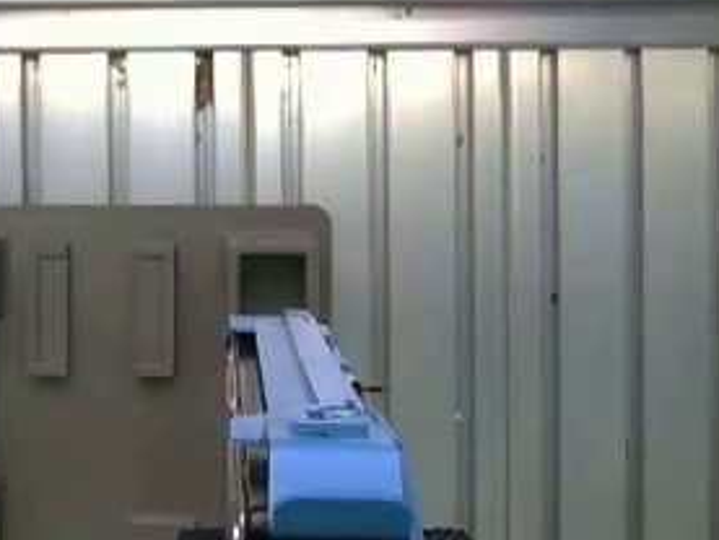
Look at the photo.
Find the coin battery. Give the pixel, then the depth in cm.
I can't spot any coin battery.

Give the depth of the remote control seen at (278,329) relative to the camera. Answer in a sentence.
I can't spot any remote control.

Where along the depth axis is the spot at pixel (561,382), counting from the camera? Answer in a sentence.
The depth at the spot at pixel (561,382) is 50.0 cm.

